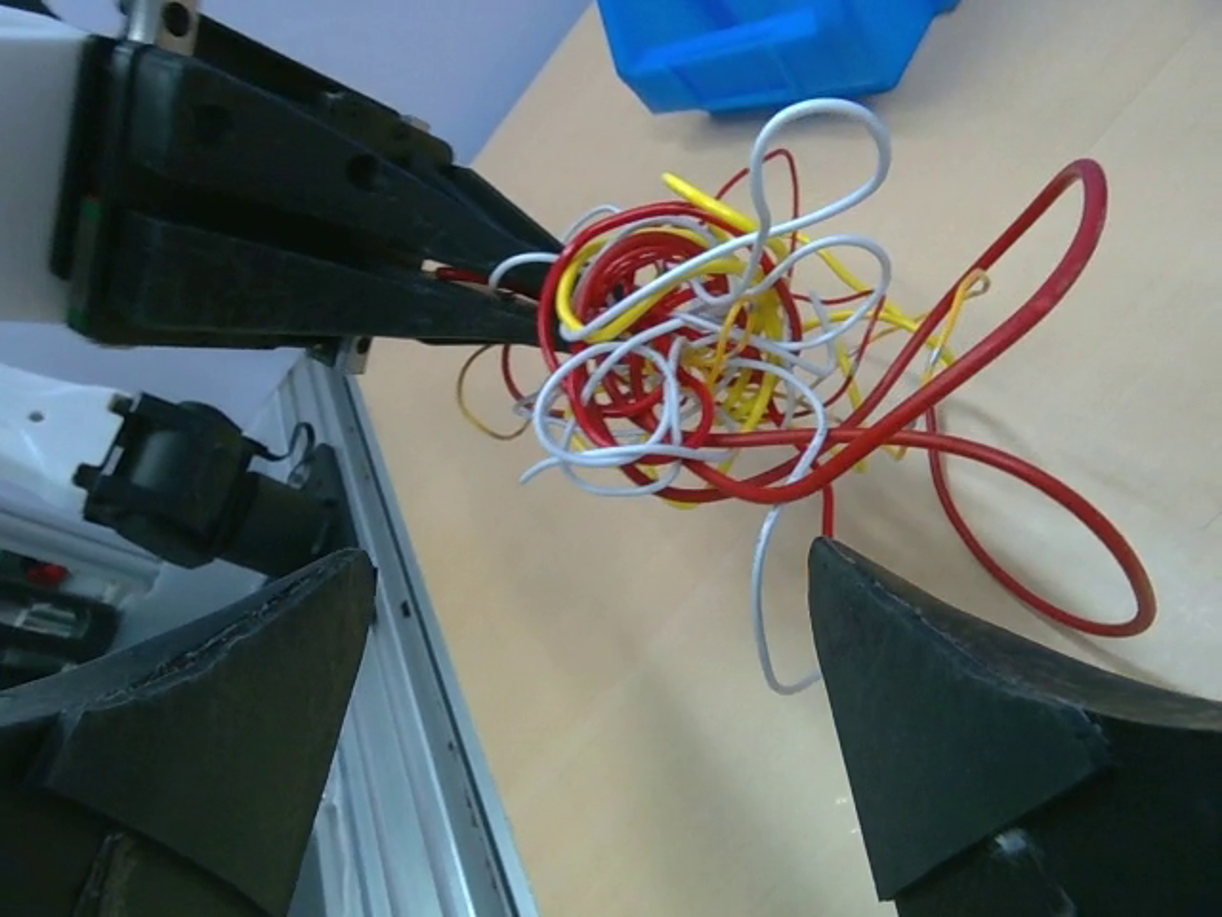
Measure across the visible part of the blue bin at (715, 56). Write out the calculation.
Actual size ≈ 15.1 cm
Edge pixels: (613, 56), (911, 56)
Size in pixels = 911 - 613 = 298 px
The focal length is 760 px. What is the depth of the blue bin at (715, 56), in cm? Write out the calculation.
Distance from the camera = focal length × actual size / size in pixels = 760 × 15.1 / 298 = 38.5 cm
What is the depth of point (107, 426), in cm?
42.3
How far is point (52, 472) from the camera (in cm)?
40.7
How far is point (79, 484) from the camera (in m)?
0.410
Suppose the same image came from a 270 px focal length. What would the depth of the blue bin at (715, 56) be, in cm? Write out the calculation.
Distance from the camera = focal length × actual size / size in pixels = 270 × 15.1 / 298 = 13.7 cm
